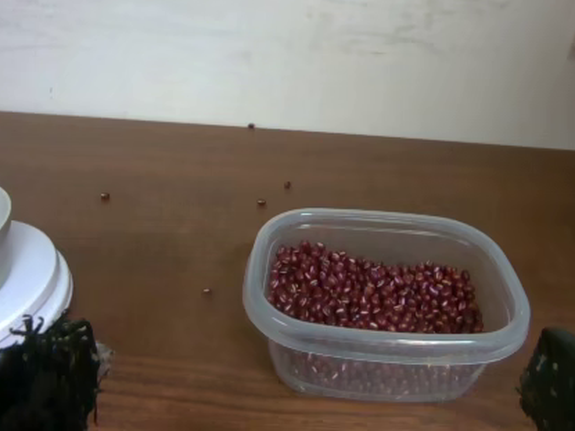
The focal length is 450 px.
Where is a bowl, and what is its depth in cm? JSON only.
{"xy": [342, 362], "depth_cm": 24.6}
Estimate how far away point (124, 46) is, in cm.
57.7
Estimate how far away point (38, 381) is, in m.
0.073
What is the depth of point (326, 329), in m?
0.226
